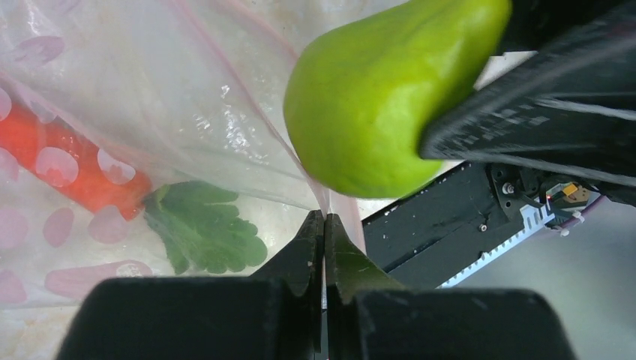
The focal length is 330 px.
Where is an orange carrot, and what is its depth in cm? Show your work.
Location: (27, 135)
Endpoints: (56, 189), (87, 139)
Apparent size = sqrt((87 - 56)**2 + (189 - 139)**2) = 59 px
True size ~ 4.7 cm
Distance = focal length * true size / apparent size = 330 * 4.7 / 59 = 26.3 cm
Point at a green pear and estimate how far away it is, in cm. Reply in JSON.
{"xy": [391, 67], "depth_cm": 10.1}
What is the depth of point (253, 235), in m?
0.312
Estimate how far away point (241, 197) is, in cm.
30.3
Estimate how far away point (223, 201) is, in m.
0.299
